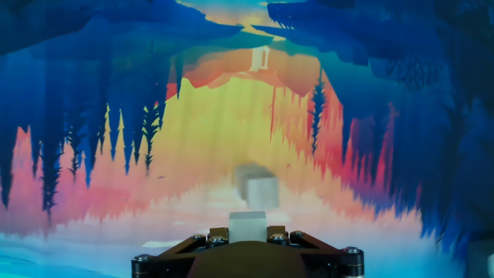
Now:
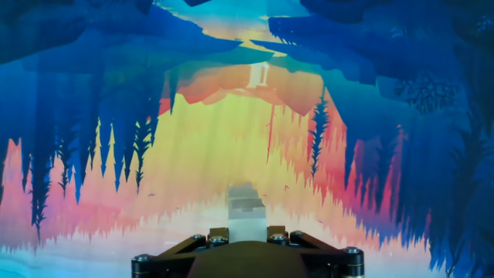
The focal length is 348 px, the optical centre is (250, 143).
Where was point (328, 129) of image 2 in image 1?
[326, 108]
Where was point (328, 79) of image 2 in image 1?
[324, 61]
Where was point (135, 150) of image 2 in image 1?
[144, 135]
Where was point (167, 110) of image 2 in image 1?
[174, 95]
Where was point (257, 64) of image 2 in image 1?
[258, 48]
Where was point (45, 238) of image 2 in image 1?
[55, 223]
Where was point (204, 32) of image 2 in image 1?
[206, 18]
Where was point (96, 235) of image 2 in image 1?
[107, 218]
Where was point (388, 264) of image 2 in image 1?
[384, 233]
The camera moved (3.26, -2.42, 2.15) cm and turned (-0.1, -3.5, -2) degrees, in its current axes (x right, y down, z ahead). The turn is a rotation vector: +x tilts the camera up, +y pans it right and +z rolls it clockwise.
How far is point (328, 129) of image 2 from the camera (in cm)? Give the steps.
In image 1: (326, 108)
Lens distortion: small
With the camera's turn undone = (326, 108) rotated by (0.1, 3.5, 2) degrees = (350, 110)
Parallax in x = 350 - 328 = 22 px
Pixels from centre = 350 - 250 = 100 px
Depth = (focal length * move right - pixels from centre * move ahead) / parallax = (348 * 3.26 - 100 * 2.15) / 22 = (1134.48 - 215) / 22 = 919.48 / 22 = 41.8 cm
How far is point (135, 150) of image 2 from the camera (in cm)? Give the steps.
In image 1: (144, 135)
Lens distortion: small
With the camera's turn undone = (144, 135) rotated by (0.1, 3.5, 2) degrees = (167, 131)
Parallax in x = 167 - 135 = 32 px
Pixels from centre = 167 - 250 = -83 px
Depth = (focal length * move right - pixels from centre * move ahead) / parallax = (348 * 3.26 - (-83) * 2.15) / 32 = (1134.48 - (-178.45)) / 32 = 1312.93 / 32 = 41.0 cm
